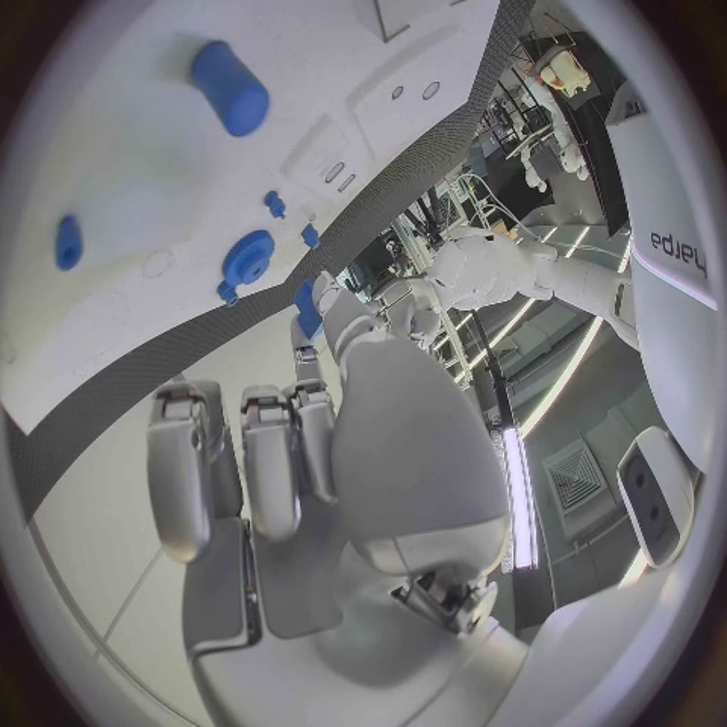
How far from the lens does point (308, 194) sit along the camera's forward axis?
188mm

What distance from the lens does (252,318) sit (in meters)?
0.405

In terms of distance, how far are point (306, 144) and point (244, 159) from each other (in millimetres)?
52

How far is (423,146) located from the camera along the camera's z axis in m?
0.254

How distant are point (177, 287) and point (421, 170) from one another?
466 millimetres

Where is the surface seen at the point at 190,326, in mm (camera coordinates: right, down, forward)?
(-212, -37, 208)

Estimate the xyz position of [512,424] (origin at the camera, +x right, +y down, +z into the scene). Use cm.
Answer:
(52.5, 16.7, 55.9)

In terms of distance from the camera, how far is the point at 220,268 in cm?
17.6

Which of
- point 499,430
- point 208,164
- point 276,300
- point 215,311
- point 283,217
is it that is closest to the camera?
point 208,164

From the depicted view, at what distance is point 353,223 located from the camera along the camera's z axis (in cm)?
39.1

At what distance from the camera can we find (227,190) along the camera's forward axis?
0.107 meters

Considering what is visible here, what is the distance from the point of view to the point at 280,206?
15.2 cm

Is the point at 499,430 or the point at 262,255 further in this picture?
the point at 499,430

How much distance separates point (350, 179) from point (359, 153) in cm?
3.7

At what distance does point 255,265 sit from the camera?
190 millimetres

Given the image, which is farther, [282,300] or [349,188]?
[282,300]

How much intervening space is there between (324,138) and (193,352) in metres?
0.311

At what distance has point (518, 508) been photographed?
0.442 metres

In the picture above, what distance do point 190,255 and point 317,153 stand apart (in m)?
0.125

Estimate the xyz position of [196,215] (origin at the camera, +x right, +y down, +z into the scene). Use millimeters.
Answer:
(-110, -81, 101)

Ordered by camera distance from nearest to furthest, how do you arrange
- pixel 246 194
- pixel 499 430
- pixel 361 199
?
pixel 246 194
pixel 361 199
pixel 499 430

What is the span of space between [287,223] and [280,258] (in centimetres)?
7.7

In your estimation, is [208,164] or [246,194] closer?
[208,164]
